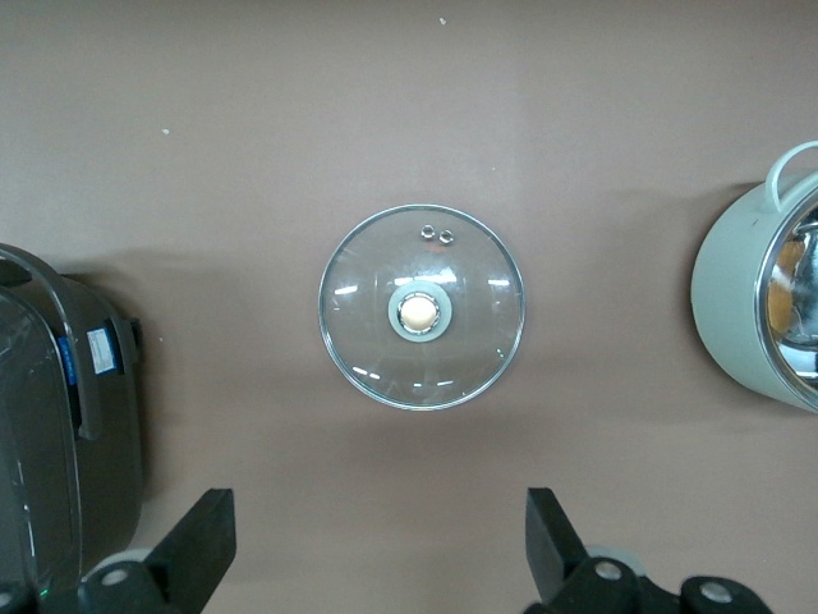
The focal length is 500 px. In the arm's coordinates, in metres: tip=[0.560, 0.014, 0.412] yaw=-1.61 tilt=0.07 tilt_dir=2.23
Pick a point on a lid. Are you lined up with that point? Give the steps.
Lid: pixel (422, 303)
Where the gripper would land: (423, 325)
Gap right in the image ≈ 0.000 m
Gap up in the image ≈ 0.023 m
Image right, in the arm's axes = (cos(yaw), sin(yaw)) = (cos(-1.61), sin(-1.61)) = (-0.039, -0.999)
Image up, in the arm's axes = (-sin(yaw), cos(yaw)) = (0.999, -0.039)
Move = gap right * image right + gap up * image up = 0.000 * (-0.039, -0.999) + 0.023 * (0.999, -0.039) = (0.023, -0.001) m
Target = tip + move = (0.560, 0.014) + (0.023, -0.001) = (0.583, 0.013) m
Distance to move = sqrt(0.023^2 + (-0.001)^2) = 0.023 m
Lined up (within 0.02 m)? 0.023 >= 0.02, so no
